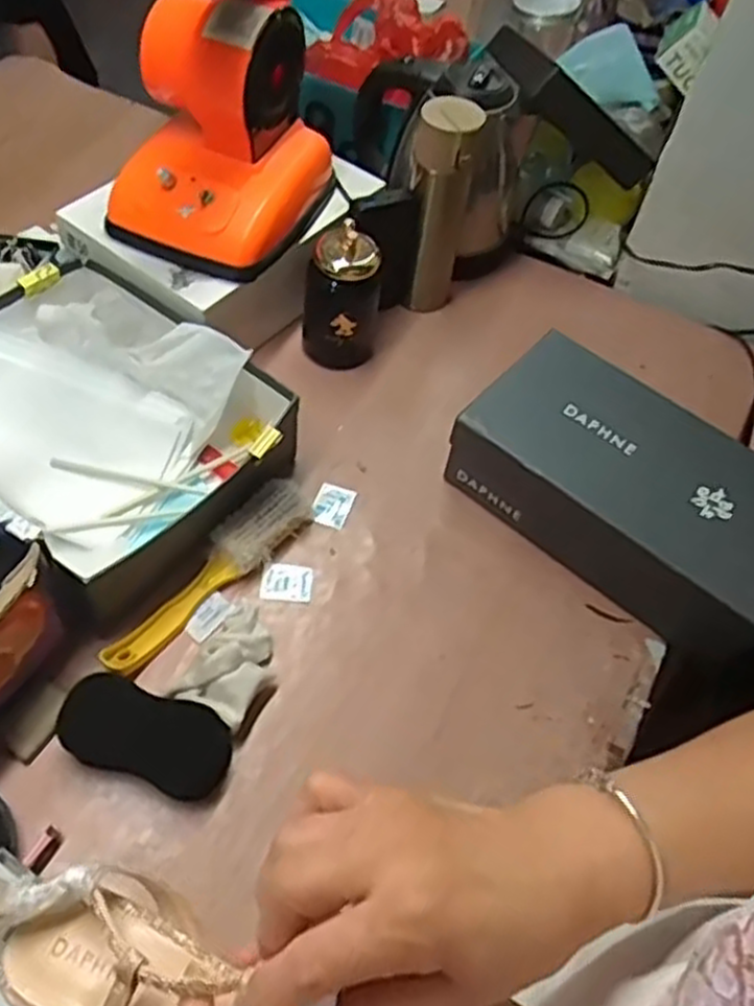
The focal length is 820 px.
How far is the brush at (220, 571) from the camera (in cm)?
71.8
